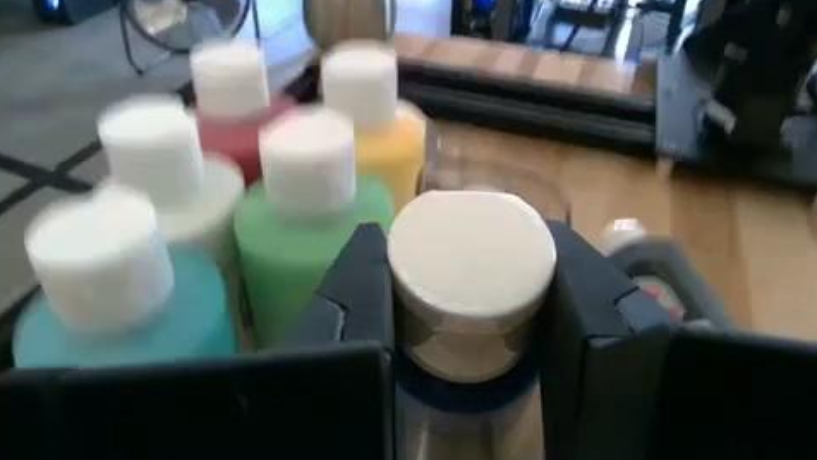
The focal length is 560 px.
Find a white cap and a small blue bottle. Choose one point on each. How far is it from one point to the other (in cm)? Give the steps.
White cap: at (98, 258), depth: about 11.8 cm
Small blue bottle: at (126, 308), depth: about 12.4 cm
Difference across the image: about 1.3 cm
Depth difference = 12.4 - 11.8 = 0.6 cm
Distance = sqrt(difference across the image^2 + depth difference^2) = sqrt(1.3^2 + 0.6^2) = 1.4 cm
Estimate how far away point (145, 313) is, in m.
0.128
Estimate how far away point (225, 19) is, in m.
2.534
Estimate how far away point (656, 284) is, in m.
0.269
